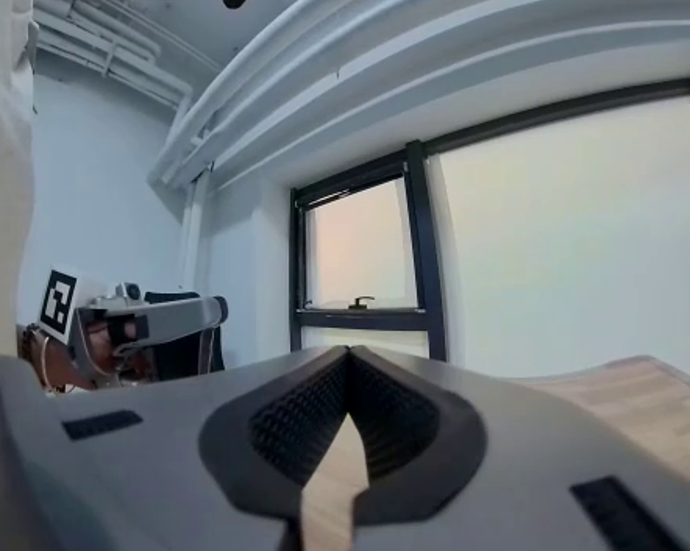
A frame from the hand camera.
Estimate depth: the point at (478, 155). 96.4 cm
What's the difference between how far the point at (352, 306) is and how far the point at (381, 100) is from the camera? 47.3 cm
The point at (512, 348) or the point at (327, 153): which one is nearer the camera? the point at (512, 348)
Has the point at (389, 75) got more than 70 cm of space between it and the camera? yep
camera to the point at (369, 110) distance pls 95.0 cm
How far would I have to move to get from the point at (327, 153) to the point at (369, 110) in a straight line? 33.3 cm
